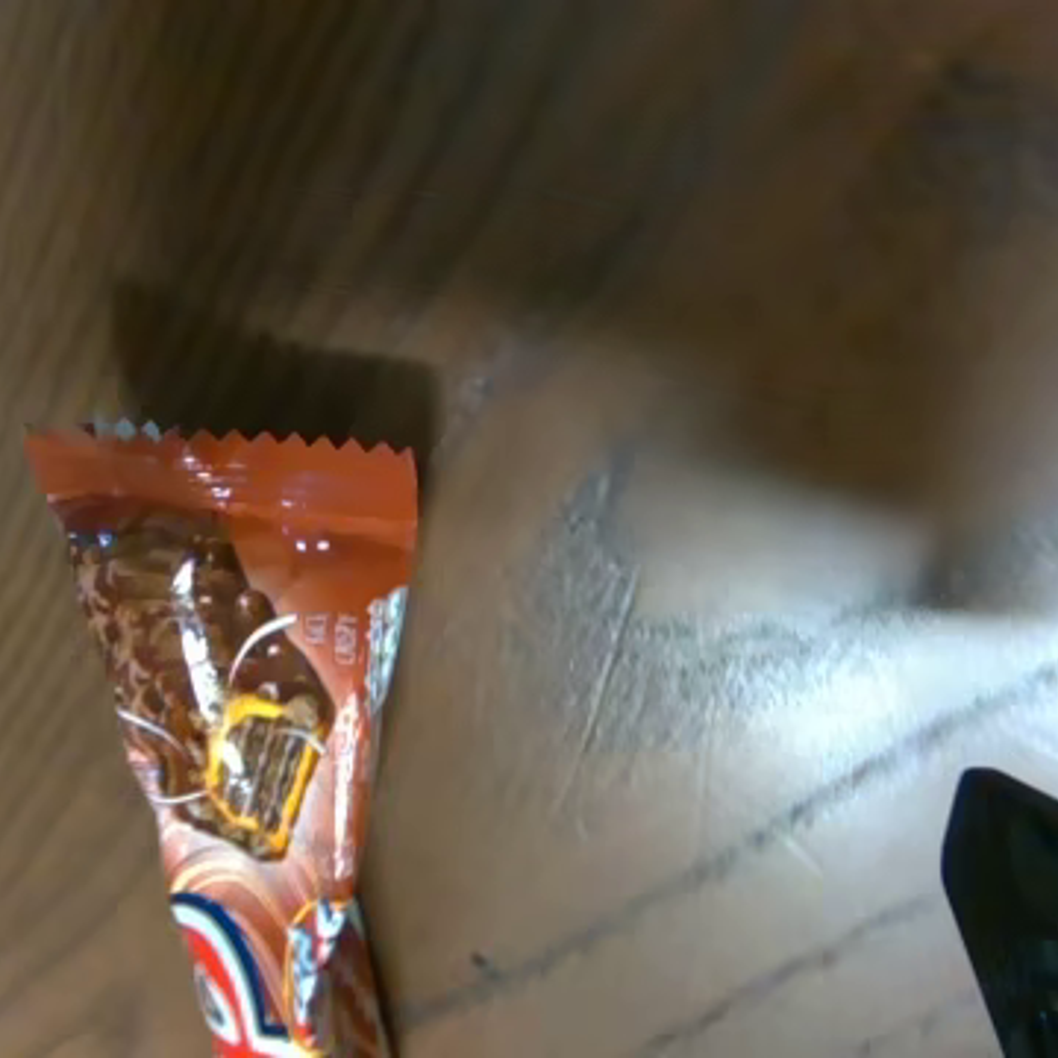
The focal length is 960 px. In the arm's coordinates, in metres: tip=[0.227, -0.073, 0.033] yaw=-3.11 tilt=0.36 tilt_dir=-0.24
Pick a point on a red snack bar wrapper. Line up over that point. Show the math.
Red snack bar wrapper: pixel (242, 533)
Going straight down, the gripper lands at: (553, 663)
Offset right in the image ≈ -0.037 m
Offset up in the image ≈ 0.022 m
Image right, in the arm's axes = (cos(yaw), sin(yaw)) = (cos(-3.11), sin(-3.11)) = (-1.000, -0.032)
Image up, in the arm's axes = (-sin(yaw), cos(yaw)) = (0.032, -1.000)
Move = offset right × image right + offset up × image up = -0.037 × (-1.000, -0.032) + 0.022 × (0.032, -1.000) = (0.038, -0.021) m
Target = tip + move = (0.227, -0.073) + (0.038, -0.021) = (0.265, -0.094) m
Distance to move = √(0.038² + (-0.021)²) = 0.043 m
Lined up before moving (within 0.02 m)? 0.043 ≥ 0.02, so no
